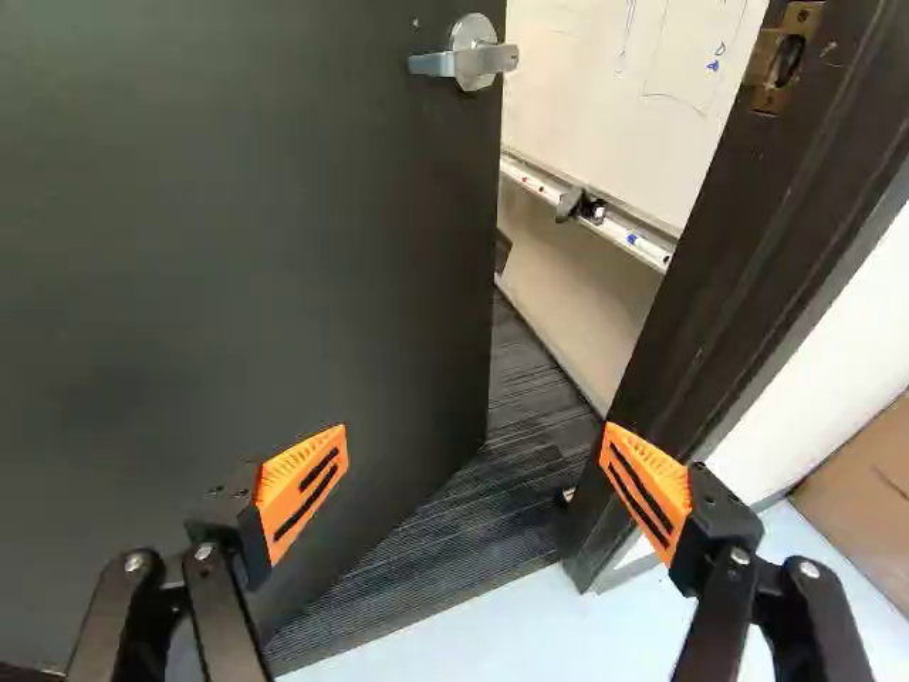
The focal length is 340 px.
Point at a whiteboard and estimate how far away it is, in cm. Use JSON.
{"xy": [619, 93], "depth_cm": 74.8}
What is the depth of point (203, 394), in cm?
39.1
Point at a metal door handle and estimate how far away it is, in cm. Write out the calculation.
Pixel: (475, 56)
Edge pixels: (450, 41), (485, 87)
Size in the image = √((485 - 450)² + (87 - 41)²) = 58 px
True size ≈ 7.0 cm
Depth = focal length × true size / size in the image = 340 × 7.0 / 58 = 41.0 cm
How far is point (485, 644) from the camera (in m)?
0.764
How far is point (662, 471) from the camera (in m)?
0.139
